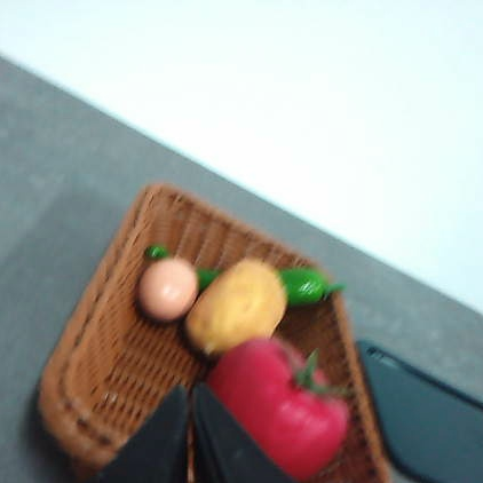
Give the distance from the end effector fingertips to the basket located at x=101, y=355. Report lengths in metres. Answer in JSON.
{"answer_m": 0.186}
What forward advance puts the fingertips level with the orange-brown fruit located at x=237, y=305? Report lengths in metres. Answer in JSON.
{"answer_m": 0.212}
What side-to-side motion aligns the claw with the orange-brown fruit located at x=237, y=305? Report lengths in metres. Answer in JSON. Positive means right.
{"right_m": 0.030}
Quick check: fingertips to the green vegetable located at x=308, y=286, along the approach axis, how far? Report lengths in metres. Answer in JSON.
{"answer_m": 0.304}
